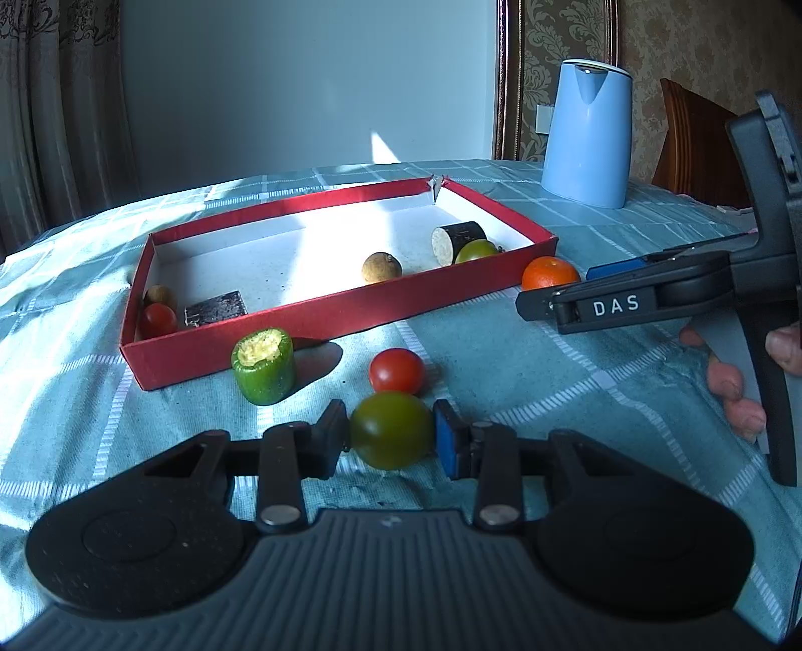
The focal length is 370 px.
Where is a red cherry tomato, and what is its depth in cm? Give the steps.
Location: (397, 371)
Edge pixels: (369, 368), (425, 372)
Apparent span = √((425 - 369)² + (372 - 368)²) = 56 px
Physical span ≈ 2.8 cm
Depth = focal length · physical span / apparent span = 370 · 2.8 / 56 = 18.5 cm
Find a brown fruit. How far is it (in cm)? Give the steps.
Location: (382, 267)
Edge pixels: (361, 271), (399, 262)
Apparent span = √((399 - 361)² + (271 - 262)²) = 39 px
Physical span ≈ 2.7 cm
Depth = focal length · physical span / apparent span = 370 · 2.7 / 39 = 25.6 cm
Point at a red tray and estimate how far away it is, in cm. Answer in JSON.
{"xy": [321, 311], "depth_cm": 20.8}
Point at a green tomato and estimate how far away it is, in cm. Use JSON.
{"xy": [392, 431], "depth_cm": 13.2}
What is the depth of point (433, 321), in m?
0.242
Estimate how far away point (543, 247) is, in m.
0.272
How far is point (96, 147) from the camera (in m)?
0.829
